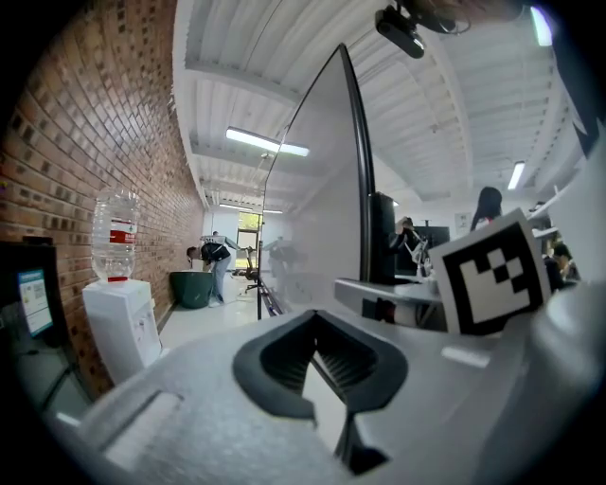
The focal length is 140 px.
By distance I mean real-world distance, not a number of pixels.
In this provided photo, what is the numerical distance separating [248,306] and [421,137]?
3.693 meters

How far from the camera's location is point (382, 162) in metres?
1.977

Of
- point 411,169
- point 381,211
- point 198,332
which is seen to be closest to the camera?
point 381,211

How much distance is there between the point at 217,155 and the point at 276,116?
1.311 m

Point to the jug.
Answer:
[114,237]

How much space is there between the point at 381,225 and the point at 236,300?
8.957ft

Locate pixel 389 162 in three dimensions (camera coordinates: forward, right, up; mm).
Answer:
(2094, 1449, 1355)

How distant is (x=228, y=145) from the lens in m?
1.960

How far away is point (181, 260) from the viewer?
6.534 feet

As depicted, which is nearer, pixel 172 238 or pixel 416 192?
pixel 172 238

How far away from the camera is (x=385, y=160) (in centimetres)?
201.8

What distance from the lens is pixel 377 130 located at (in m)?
1.534

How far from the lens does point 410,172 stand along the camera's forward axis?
235.8 centimetres

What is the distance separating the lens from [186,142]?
1.341 m

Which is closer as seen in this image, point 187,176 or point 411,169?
point 187,176

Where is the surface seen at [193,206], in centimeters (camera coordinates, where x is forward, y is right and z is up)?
(258.3, -242.7, 74.5)

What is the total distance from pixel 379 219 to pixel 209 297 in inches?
101.09

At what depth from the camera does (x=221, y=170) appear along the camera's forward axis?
2.666m
